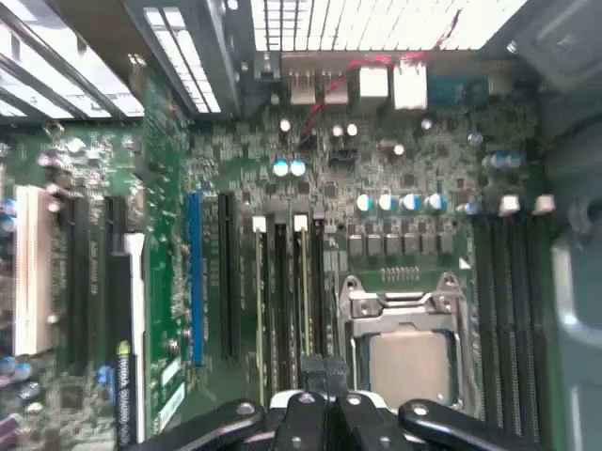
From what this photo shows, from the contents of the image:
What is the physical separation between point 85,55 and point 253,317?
144mm

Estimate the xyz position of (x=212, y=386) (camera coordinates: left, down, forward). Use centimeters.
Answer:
(4.8, 8.5, 20.3)

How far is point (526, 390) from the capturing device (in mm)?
209

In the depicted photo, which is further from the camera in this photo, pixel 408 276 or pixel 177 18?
pixel 408 276

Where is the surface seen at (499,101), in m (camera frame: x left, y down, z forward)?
(-0.121, -0.078, 0.222)

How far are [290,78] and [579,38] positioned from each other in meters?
0.128

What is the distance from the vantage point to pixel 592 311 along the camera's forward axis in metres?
0.195

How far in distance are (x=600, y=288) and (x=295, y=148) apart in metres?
0.177

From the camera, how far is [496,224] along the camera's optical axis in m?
0.213

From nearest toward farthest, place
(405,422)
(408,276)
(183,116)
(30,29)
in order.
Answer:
(405,422), (30,29), (183,116), (408,276)

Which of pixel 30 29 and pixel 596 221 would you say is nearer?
pixel 30 29

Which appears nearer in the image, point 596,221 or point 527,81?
point 596,221

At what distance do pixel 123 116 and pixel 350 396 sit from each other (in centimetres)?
18.4

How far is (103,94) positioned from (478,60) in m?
0.189

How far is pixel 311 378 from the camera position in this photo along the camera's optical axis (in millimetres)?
134

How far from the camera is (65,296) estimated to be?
199 mm

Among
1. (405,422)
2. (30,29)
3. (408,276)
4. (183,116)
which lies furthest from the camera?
(408,276)

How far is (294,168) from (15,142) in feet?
0.515

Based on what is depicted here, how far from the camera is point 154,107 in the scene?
14.6 centimetres

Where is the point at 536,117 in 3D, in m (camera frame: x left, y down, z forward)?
(-0.143, -0.068, 0.223)

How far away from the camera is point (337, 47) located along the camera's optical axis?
178 millimetres

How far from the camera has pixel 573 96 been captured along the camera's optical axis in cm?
19.2

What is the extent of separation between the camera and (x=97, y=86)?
6.67 inches
